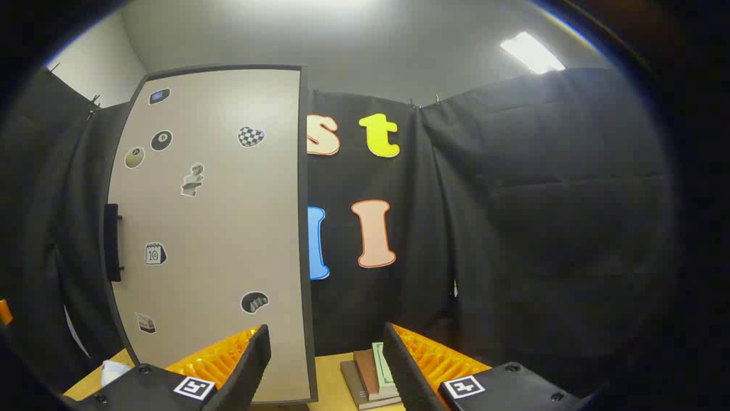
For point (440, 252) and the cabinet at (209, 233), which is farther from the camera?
Point (440, 252).

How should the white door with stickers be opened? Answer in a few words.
Pull gently by its dark handle.

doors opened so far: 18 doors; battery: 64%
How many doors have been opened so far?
So far, 18 doors have been opened.

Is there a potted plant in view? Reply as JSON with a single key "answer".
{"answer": "no"}

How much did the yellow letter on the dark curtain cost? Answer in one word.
Unknown

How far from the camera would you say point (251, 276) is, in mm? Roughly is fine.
Around 321 millimeters.

